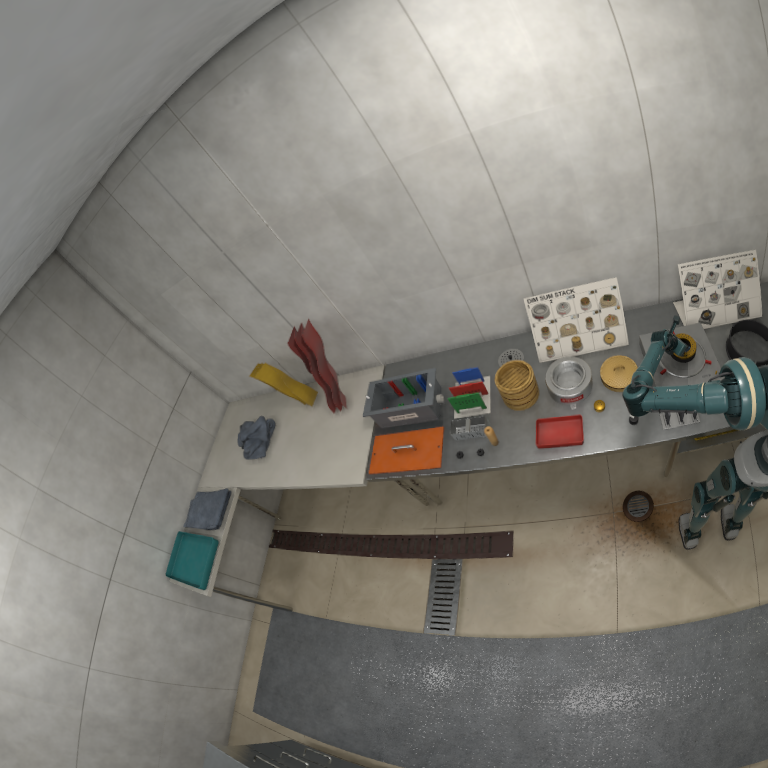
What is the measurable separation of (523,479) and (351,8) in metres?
2.395

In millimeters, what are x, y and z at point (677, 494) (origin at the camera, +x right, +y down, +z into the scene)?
(1590, 599, 1617)

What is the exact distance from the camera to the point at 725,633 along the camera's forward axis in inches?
41.74

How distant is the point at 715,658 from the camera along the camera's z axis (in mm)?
1018

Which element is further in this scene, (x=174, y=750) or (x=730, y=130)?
(x=174, y=750)

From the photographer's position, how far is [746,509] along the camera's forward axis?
1.125 metres

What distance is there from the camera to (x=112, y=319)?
2012 mm

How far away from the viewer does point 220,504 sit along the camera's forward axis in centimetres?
207.9

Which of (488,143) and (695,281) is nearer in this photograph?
(488,143)

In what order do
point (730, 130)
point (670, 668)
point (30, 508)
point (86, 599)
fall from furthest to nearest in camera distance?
point (86, 599)
point (30, 508)
point (670, 668)
point (730, 130)

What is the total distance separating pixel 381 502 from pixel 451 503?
0.515 m

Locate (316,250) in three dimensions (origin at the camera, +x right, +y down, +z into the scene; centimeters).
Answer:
(-29.0, -57.4, 158.1)

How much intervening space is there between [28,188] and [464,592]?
2539 mm

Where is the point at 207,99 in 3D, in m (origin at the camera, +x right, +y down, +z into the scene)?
(-0.637, -1.027, 1.030)

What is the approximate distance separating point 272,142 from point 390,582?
238.6 centimetres

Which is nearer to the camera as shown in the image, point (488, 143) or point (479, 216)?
point (488, 143)

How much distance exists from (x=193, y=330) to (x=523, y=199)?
6.324 ft

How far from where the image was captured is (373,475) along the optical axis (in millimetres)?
1748

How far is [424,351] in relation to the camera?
202.3 cm

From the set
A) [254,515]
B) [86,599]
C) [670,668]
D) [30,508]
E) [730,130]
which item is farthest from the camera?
[254,515]

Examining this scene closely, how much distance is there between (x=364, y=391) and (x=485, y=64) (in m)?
1.654

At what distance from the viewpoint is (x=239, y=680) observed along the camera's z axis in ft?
7.107

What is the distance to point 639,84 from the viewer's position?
77.6cm
